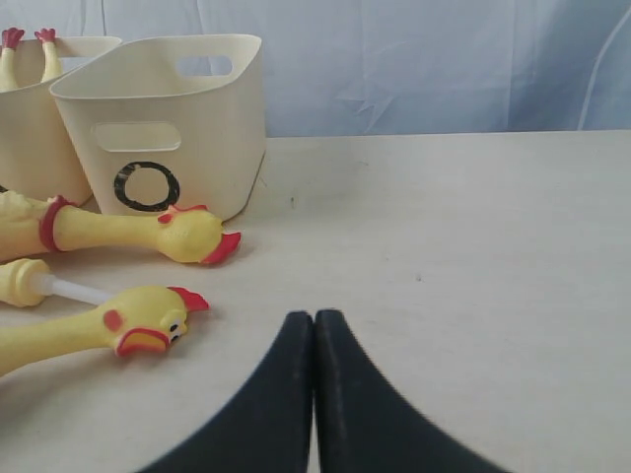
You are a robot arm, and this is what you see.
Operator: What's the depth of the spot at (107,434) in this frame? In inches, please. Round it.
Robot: 12
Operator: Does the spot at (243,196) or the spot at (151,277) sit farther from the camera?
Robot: spot at (243,196)
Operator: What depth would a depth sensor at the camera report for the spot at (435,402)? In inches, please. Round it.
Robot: 12
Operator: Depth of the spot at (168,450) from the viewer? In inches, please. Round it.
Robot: 12
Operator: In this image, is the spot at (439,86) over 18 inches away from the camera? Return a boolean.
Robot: True
